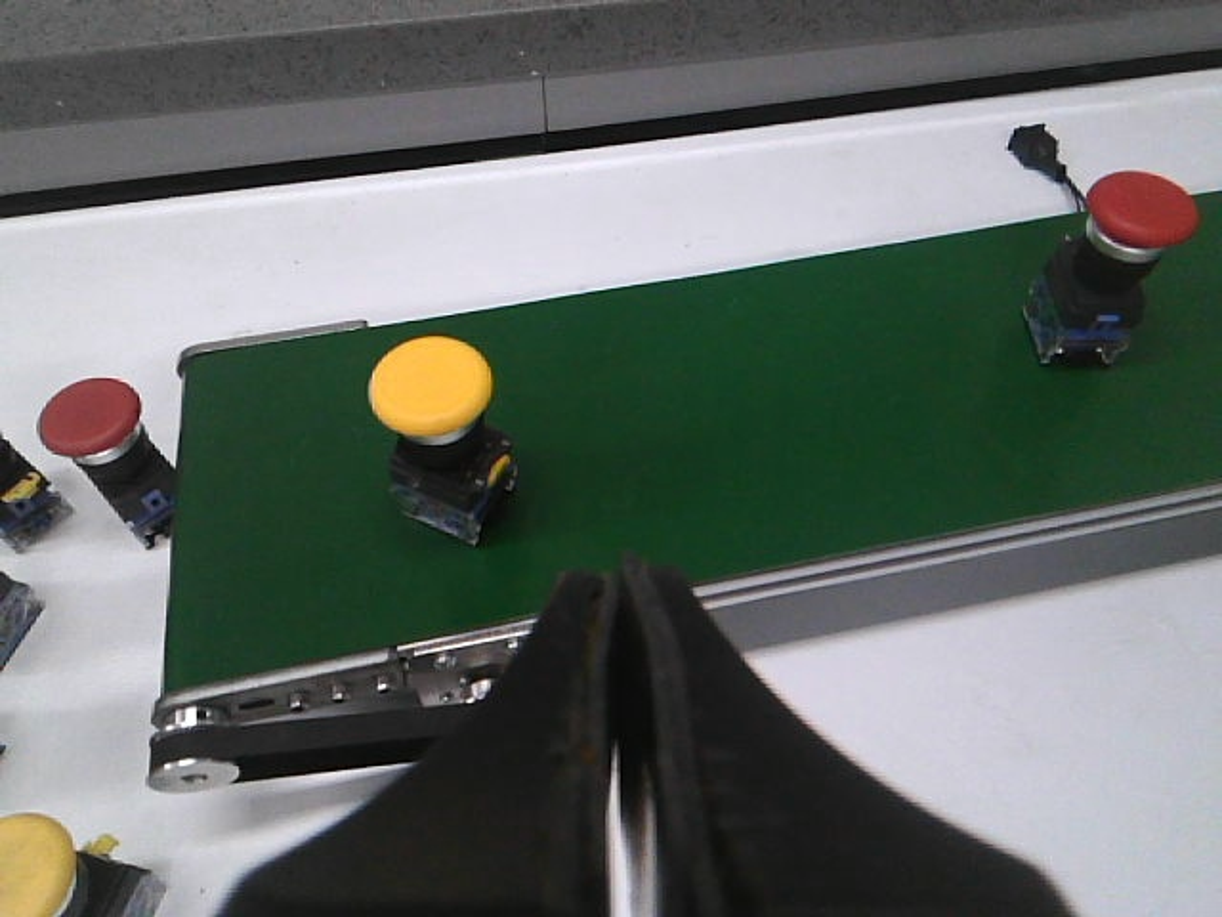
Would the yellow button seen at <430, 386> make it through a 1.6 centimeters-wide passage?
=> No.
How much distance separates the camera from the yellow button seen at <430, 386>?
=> 29.2 centimeters.
